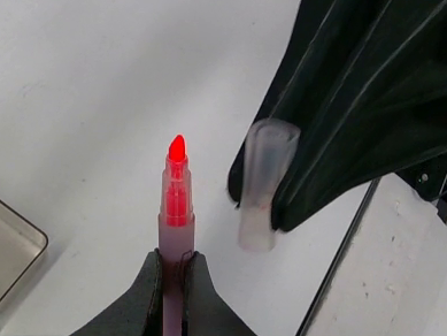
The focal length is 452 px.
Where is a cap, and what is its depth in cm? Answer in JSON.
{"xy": [258, 186], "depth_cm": 12.4}
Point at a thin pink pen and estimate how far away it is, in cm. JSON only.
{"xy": [174, 207], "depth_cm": 12.5}
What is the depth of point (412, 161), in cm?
15.2
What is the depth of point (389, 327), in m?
0.531
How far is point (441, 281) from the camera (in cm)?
58.7
